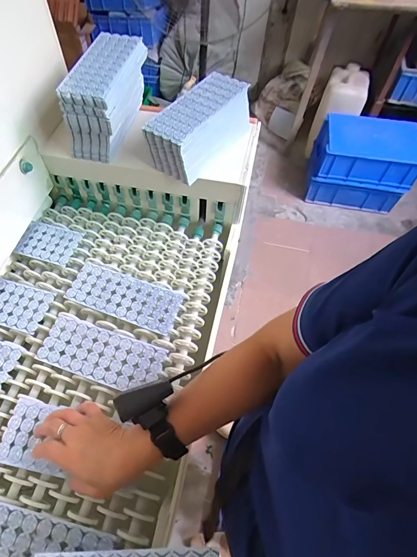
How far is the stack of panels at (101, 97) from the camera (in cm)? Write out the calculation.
Edge pixels: (140, 39), (74, 157)
Actual size: about 26.2 cm
Apparent size = sqrt((140 - 74)^2 + (157 - 39)^2) = 135 px
Focal length: about 330 px
Distance = focal length * actual size / apparent size = 330 * 26.2 / 135 = 64.0 cm
